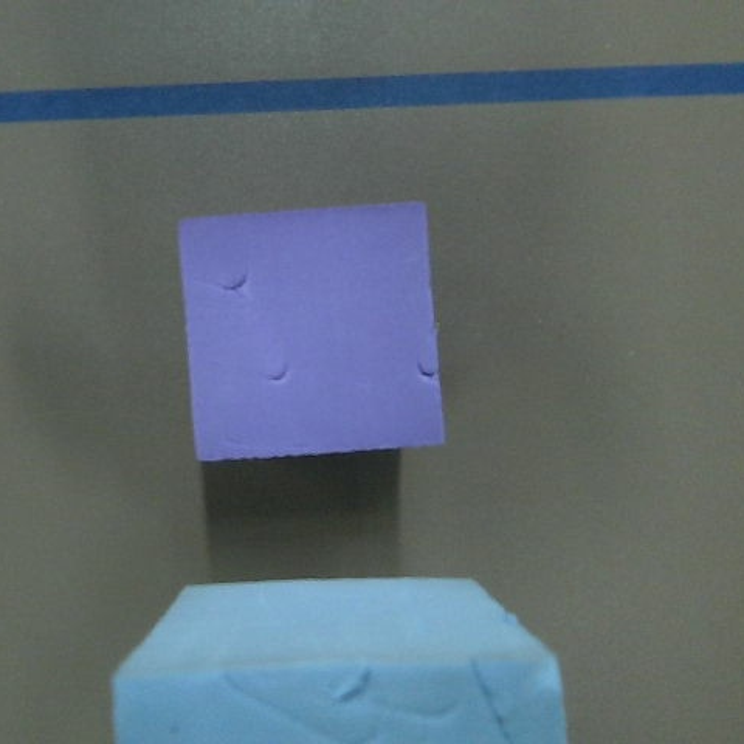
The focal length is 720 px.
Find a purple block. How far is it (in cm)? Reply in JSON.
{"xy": [310, 330], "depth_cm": 17.4}
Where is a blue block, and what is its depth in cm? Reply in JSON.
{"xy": [337, 665], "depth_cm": 11.6}
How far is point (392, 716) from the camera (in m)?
0.112
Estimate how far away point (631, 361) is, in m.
0.234
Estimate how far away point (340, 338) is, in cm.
17.4
